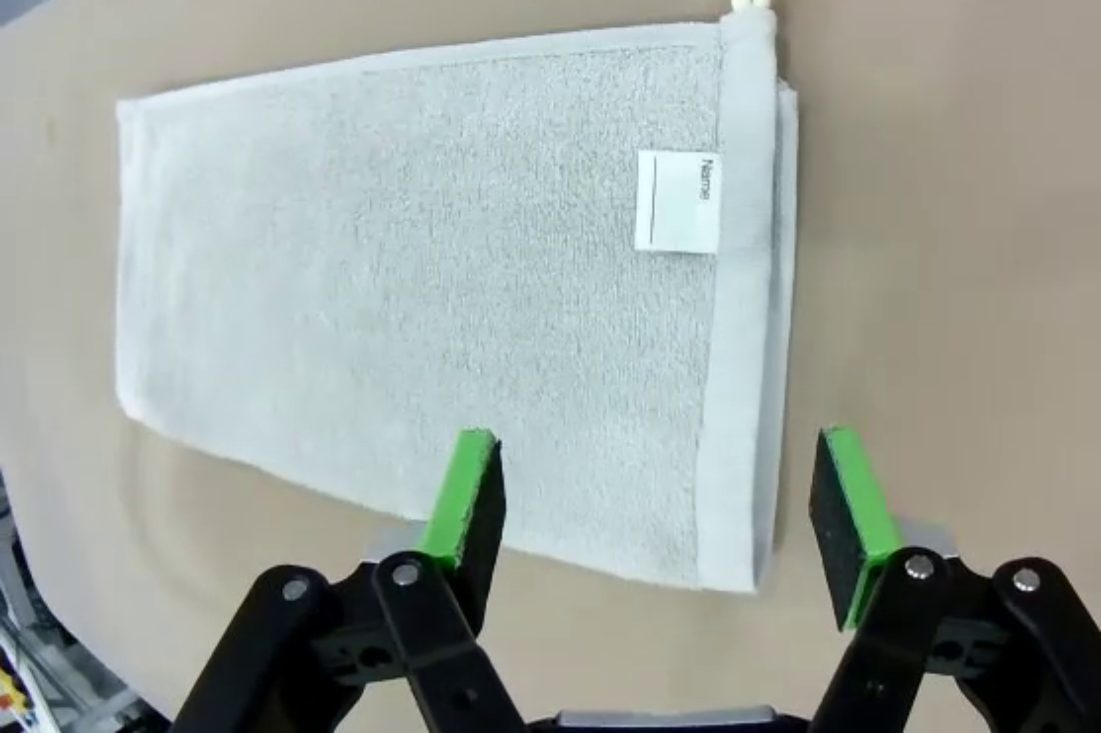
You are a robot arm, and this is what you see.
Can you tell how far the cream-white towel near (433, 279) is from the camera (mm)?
264 mm.
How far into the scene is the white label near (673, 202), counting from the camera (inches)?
8.9 in.
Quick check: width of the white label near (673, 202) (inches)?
1.1 in.
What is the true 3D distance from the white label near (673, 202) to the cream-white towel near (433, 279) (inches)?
3.9 in.
